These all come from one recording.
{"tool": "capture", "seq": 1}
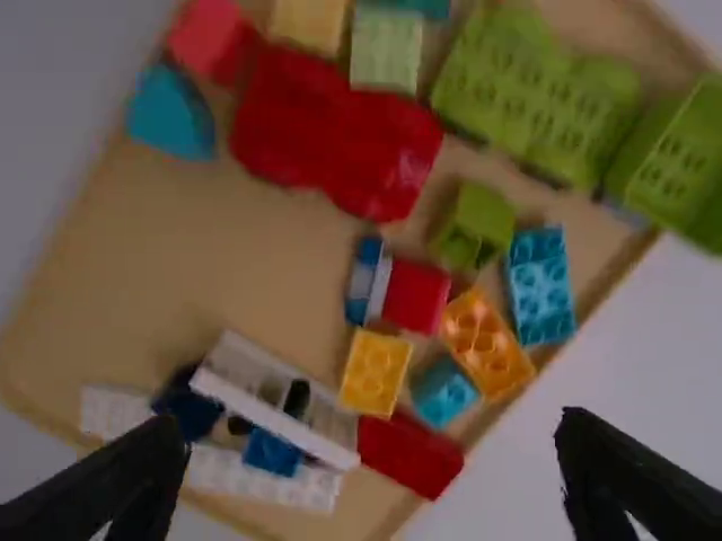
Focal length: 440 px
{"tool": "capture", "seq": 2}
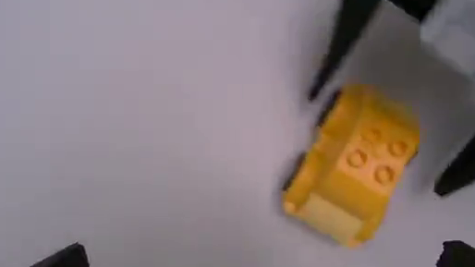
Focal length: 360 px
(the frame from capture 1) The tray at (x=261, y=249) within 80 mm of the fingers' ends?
No

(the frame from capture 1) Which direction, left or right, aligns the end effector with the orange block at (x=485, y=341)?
Right

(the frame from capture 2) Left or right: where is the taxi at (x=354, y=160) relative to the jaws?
Right

